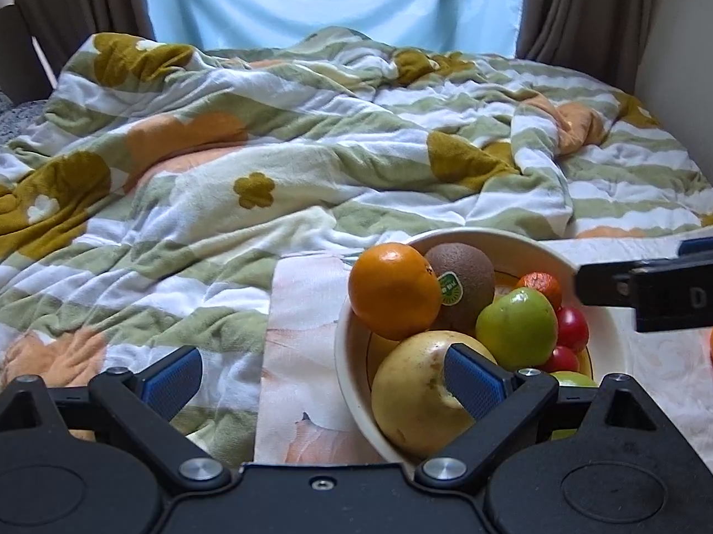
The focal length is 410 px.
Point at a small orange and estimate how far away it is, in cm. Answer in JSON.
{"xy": [394, 293], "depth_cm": 22.0}
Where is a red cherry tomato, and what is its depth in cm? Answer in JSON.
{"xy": [573, 332], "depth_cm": 23.4}
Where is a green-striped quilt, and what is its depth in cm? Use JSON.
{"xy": [129, 230], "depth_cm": 64.5}
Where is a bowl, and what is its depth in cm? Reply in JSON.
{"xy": [514, 255], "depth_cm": 28.8}
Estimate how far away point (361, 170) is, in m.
0.668
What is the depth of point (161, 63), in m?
0.781
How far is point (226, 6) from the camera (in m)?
1.200
